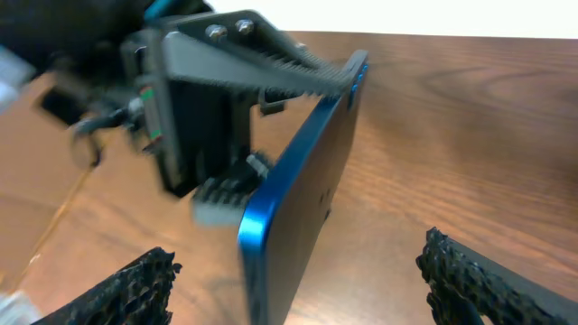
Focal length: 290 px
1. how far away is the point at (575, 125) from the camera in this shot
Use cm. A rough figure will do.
40
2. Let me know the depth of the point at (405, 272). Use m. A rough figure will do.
0.40
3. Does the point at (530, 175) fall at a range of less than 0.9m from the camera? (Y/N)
Y
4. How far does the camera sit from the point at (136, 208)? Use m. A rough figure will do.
0.65
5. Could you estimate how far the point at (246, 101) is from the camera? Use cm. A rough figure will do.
20
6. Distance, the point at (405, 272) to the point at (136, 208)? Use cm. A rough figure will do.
56
